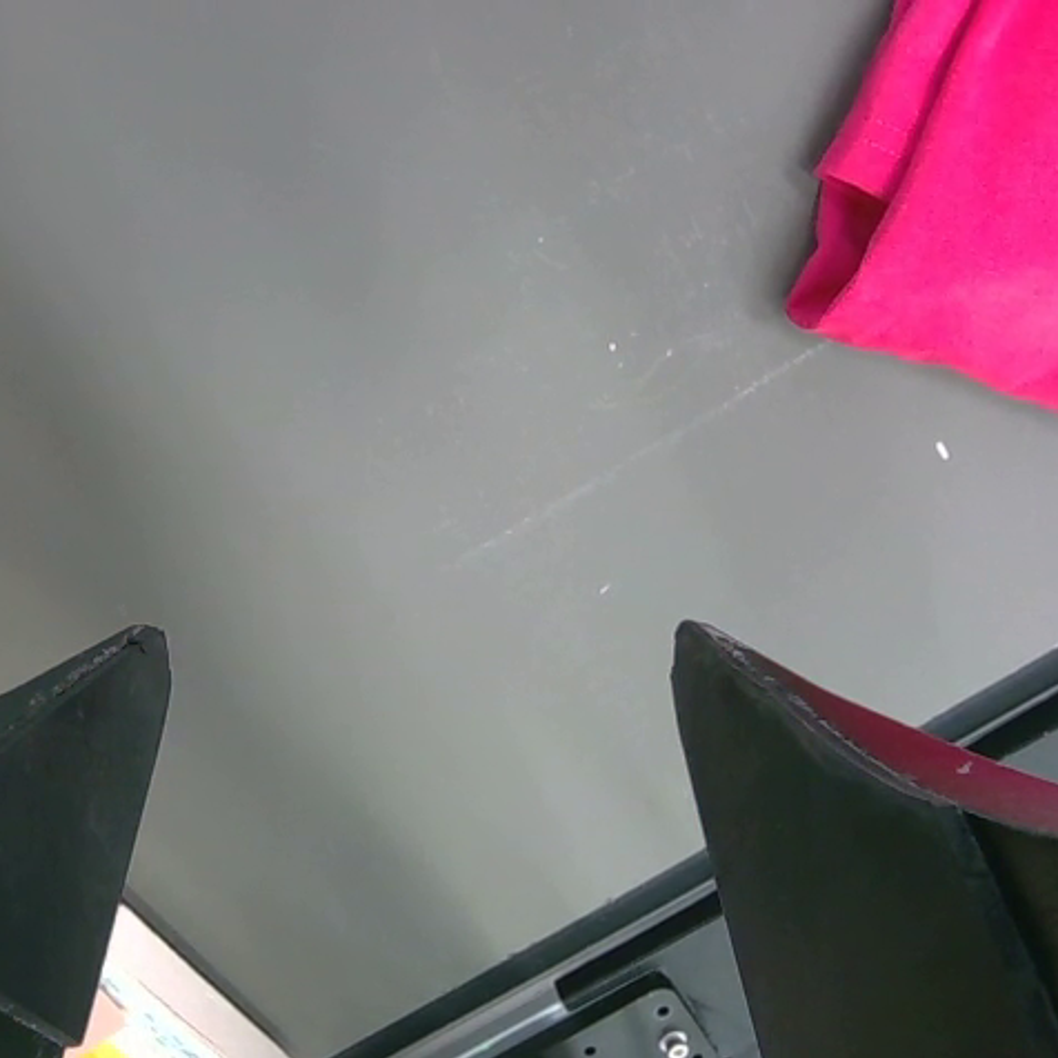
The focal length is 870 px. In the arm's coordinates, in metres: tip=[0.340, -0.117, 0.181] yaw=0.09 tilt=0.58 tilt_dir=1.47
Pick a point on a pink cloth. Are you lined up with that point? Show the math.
Pink cloth: at (961, 256)
Spot straight below the gripper: (366, 449)
Error right in the image ≈ 0.186 m
Error up in the image ≈ 0.063 m
Image right, in the arm's axes = (cos(yaw), sin(yaw)) = (cos(0.09), sin(0.09)) = (0.996, 0.090)
Image up, in the arm's axes = (-sin(yaw), cos(yaw)) = (-0.090, 0.996)
Move = error right * image right + error up * image up = 0.186 * (0.996, 0.090) + 0.063 * (-0.090, 0.996) = (0.180, 0.079) m
New position = tip + move = (0.340, -0.117) + (0.180, 0.079) = (0.520, -0.038) m
Distance to move = sqrt(0.180^2 + 0.079^2) = 0.197 m
Lined up (within 0.02 m)? 0.197 >= 0.02, so no
